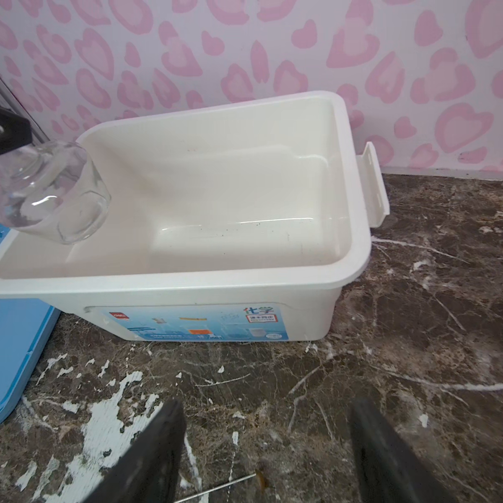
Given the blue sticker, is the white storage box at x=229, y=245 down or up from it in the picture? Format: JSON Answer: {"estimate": "up"}
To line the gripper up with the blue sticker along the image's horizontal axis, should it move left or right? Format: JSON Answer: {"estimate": "left"}
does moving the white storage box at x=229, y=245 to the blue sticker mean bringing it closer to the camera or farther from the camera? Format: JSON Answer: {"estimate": "closer"}
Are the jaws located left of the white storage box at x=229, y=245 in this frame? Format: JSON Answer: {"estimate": false}
